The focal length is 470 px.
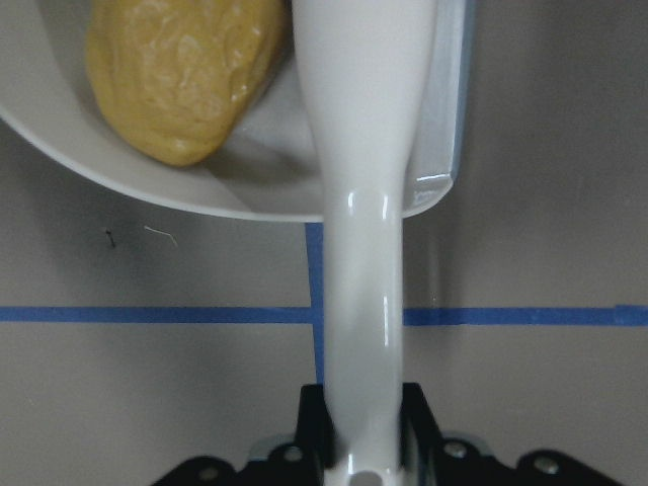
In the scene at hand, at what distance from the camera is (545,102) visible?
0.598ft

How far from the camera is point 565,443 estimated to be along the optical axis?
0.827 feet

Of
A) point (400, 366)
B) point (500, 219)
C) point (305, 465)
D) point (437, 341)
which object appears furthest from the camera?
point (437, 341)

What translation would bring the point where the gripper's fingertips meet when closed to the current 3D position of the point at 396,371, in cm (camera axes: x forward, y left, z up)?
(-2.5, -0.8, 2.2)

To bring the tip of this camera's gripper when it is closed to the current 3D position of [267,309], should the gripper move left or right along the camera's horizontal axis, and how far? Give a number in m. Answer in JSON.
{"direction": "left", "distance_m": 0.042}

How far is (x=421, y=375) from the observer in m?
0.24

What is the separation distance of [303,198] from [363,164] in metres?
0.07

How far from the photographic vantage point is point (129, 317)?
244 mm

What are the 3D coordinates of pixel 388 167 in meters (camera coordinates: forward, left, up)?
(0.127, -0.016, 0.020)

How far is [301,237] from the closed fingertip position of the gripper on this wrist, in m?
0.09

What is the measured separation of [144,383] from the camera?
0.861 feet

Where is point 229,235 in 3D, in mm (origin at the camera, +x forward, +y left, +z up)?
(219, 47, 2)

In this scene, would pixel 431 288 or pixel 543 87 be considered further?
pixel 431 288

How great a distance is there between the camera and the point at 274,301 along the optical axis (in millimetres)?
232

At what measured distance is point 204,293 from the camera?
234 mm

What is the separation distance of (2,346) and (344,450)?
0.23 meters

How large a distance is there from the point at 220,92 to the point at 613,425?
0.25 metres

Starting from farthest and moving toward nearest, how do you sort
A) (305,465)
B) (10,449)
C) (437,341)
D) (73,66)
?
1. (10,449)
2. (437,341)
3. (73,66)
4. (305,465)

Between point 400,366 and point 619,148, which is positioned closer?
point 400,366

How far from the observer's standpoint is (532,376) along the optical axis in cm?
23.6

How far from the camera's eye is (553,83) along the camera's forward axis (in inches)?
7.06

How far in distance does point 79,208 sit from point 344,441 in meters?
0.17

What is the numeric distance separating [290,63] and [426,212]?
8.5cm

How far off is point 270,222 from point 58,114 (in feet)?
0.30

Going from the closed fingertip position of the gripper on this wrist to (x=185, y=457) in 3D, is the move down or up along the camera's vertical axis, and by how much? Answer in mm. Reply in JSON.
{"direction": "down", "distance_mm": 72}

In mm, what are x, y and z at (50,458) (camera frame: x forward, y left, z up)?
(296, 178, -139)

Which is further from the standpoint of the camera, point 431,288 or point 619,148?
point 431,288
